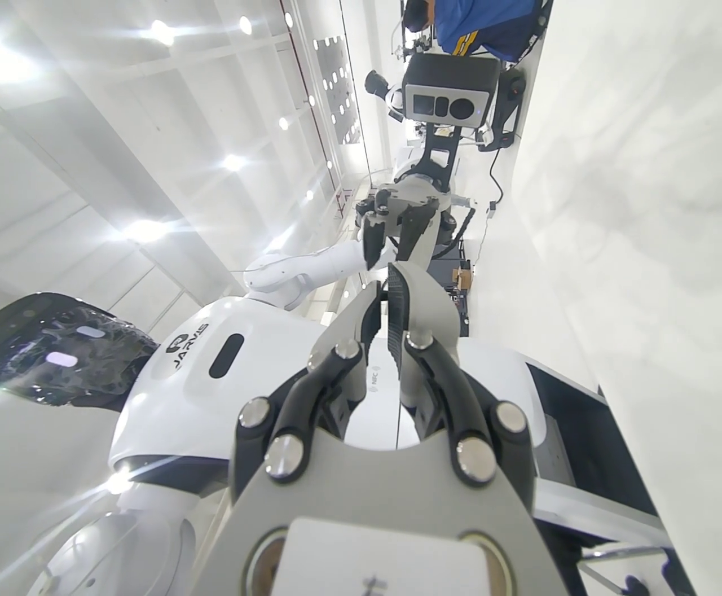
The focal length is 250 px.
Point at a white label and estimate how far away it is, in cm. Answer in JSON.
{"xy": [327, 557], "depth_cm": 4.6}
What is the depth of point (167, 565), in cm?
31.6
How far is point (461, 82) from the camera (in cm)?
18.8
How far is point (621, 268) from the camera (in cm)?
23.4
